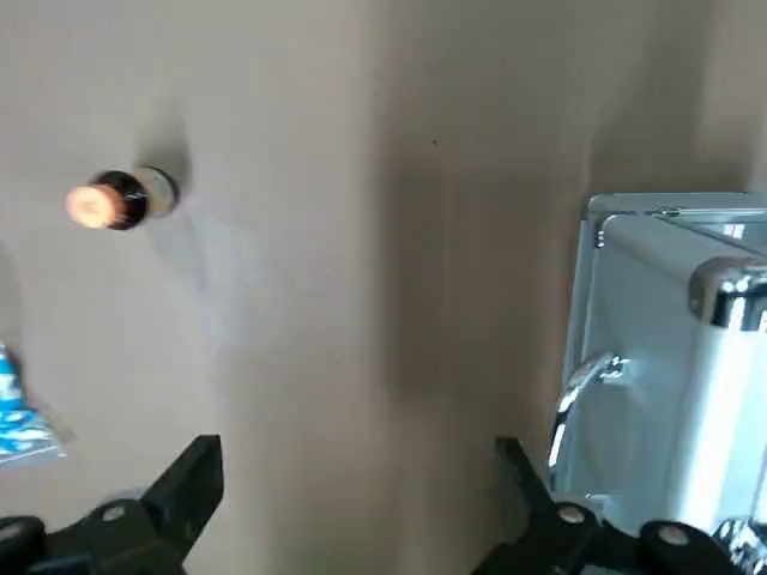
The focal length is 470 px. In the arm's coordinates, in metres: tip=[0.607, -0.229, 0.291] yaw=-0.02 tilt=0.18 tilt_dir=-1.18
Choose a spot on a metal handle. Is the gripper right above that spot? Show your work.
Metal handle: at (603, 365)
Going straight down, the gripper lands at: (359, 259)
Error right in the picture ≈ 0.136 m
Error up in the picture ≈ -0.022 m
Picture right, in the arm's axes = (cos(yaw), sin(yaw)) = (cos(-0.02), sin(-0.02)) = (1.000, -0.020)
Picture up, in the arm's axes = (-sin(yaw), cos(yaw)) = (0.020, 1.000)
Move = error right × picture right + error up × picture up = 0.136 × (1.000, -0.020) + (-0.022) × (0.020, 1.000) = (0.136, -0.025) m
Goal = tip + move = (0.607, -0.229) + (0.136, -0.025) = (0.743, -0.254) m
Distance to move = √(0.136² + (-0.025)²) = 0.138 m
Lined up (within 0.02 m)? 0.138 ≥ 0.02, so no
